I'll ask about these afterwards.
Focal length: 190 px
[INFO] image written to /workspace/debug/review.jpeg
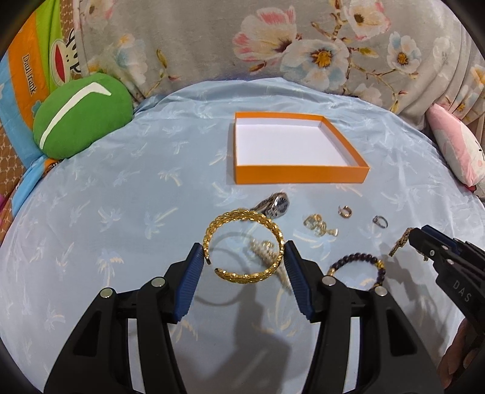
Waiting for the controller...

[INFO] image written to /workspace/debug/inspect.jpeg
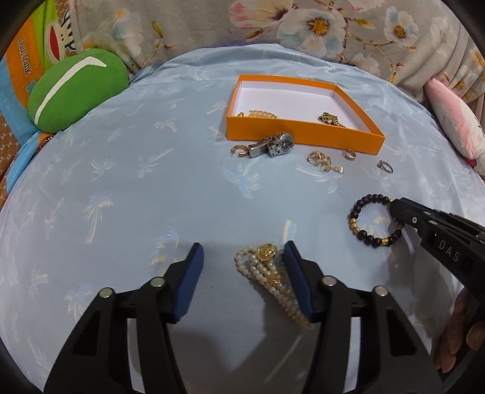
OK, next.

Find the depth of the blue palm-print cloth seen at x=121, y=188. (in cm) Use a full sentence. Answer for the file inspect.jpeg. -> From the lens, the blue palm-print cloth seen at x=121, y=188 is about 16.4 cm away.
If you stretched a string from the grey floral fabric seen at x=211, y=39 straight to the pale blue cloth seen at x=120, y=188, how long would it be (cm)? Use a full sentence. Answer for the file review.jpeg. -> The distance of the grey floral fabric seen at x=211, y=39 from the pale blue cloth seen at x=120, y=188 is about 45.5 cm.
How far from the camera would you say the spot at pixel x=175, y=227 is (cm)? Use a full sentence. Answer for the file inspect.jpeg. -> The spot at pixel x=175, y=227 has a depth from the camera of 13.8 cm.
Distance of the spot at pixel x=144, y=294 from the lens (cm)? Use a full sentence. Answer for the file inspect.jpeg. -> Seen from the camera, the spot at pixel x=144, y=294 lies at a depth of 6.5 cm.
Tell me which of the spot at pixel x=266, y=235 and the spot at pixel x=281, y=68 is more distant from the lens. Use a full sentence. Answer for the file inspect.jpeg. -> Of the spot at pixel x=266, y=235 and the spot at pixel x=281, y=68, the camera is farther from the spot at pixel x=281, y=68.
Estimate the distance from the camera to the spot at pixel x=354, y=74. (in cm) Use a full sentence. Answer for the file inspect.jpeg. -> From the lens, the spot at pixel x=354, y=74 is about 39.3 cm away.
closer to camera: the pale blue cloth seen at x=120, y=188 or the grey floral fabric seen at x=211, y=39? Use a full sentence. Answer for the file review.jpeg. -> From the camera's viewpoint, the closer of the pale blue cloth seen at x=120, y=188 and the grey floral fabric seen at x=211, y=39 is the pale blue cloth.
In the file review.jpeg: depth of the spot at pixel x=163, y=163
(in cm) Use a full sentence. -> Relative to the camera, the spot at pixel x=163, y=163 sits at a depth of 29.7 cm.
